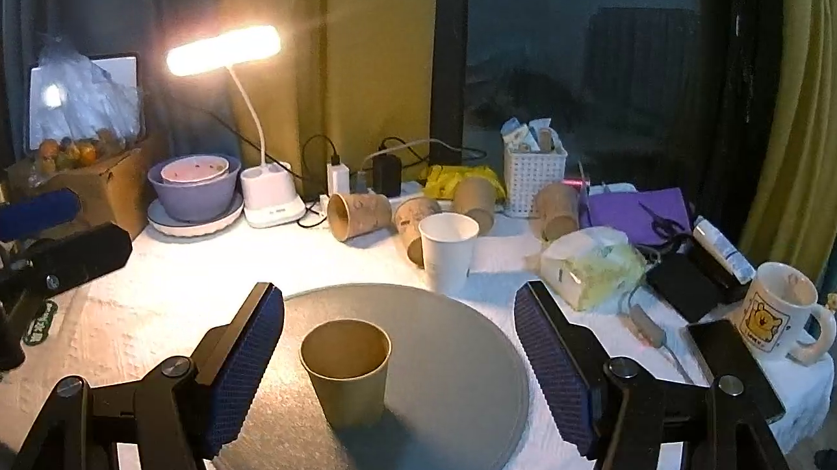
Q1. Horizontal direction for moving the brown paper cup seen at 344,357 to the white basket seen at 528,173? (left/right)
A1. right

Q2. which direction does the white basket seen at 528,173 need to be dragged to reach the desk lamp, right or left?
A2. left

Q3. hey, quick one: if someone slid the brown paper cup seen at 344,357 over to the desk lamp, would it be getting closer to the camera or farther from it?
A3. farther

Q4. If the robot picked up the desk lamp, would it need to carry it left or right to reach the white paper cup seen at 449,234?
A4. right

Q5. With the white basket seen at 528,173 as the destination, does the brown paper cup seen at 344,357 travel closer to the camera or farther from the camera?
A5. farther

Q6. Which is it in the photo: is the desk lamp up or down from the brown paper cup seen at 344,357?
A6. up

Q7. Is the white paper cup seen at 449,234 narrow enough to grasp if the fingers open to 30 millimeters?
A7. no

